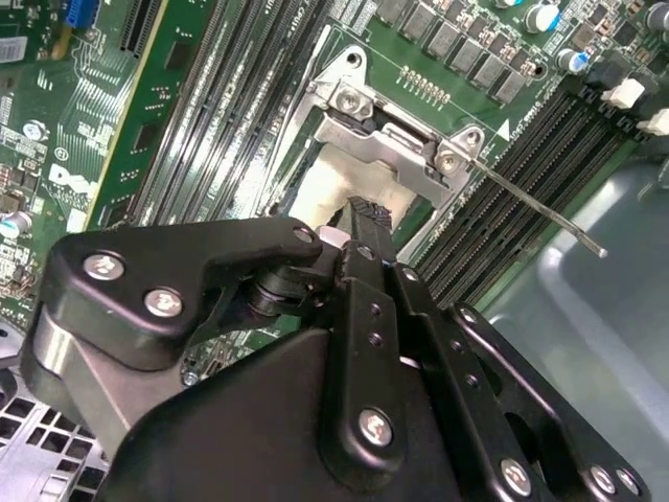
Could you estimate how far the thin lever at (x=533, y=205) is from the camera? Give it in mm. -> 178
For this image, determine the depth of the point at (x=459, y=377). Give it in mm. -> 84
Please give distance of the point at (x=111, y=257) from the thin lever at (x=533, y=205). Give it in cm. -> 16.6
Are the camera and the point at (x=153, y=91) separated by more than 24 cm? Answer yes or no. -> No.
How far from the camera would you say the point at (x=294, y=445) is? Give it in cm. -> 6.1
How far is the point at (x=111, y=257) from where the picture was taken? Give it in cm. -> 7.1
